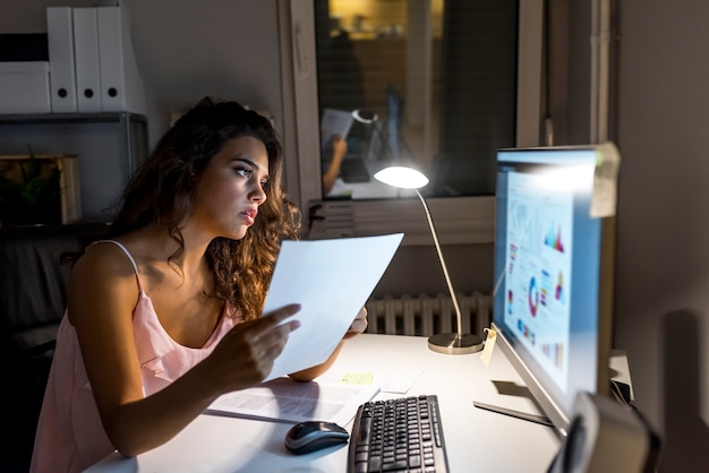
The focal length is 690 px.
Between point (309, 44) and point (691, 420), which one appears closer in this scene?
point (691, 420)

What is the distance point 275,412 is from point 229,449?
0.53 feet

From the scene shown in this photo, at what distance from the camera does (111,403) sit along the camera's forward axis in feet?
3.60

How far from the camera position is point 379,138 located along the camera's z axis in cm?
266

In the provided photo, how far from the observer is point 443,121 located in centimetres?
266

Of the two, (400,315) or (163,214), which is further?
(400,315)

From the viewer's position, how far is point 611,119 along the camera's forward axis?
2.05 meters

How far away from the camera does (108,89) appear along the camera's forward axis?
2352 mm

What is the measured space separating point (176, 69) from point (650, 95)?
1655 millimetres

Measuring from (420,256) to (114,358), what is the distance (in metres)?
1.69

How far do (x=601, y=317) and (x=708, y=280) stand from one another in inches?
32.3

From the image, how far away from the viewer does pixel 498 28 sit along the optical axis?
262cm

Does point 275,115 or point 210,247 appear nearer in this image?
point 210,247

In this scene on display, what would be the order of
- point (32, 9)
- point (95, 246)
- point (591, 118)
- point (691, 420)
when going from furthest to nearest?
point (32, 9) → point (591, 118) → point (691, 420) → point (95, 246)

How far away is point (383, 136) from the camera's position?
266 centimetres

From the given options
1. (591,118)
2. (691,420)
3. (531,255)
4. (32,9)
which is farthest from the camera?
(32,9)

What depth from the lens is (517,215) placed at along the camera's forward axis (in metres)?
1.22

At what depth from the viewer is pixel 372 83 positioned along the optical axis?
2.62 metres

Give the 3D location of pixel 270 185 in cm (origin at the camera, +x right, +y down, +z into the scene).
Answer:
(-19, -12, 157)

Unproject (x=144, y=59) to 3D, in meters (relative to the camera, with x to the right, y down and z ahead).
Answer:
(-0.78, -0.66, 2.56)

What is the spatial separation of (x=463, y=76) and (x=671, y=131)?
1106 mm

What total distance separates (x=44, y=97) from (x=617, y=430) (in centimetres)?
221

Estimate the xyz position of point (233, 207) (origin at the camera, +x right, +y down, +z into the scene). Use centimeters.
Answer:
(-24, -6, 136)
